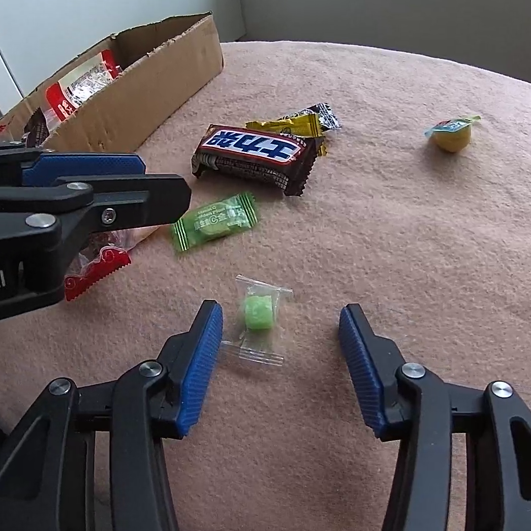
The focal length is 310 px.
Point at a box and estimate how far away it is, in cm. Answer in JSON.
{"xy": [167, 59], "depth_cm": 20.9}
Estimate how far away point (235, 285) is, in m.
0.14
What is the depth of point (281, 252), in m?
0.15
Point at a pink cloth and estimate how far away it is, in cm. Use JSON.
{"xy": [523, 258], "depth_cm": 12.6}
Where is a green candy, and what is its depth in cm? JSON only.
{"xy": [257, 307], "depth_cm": 12.2}
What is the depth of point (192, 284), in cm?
14.4
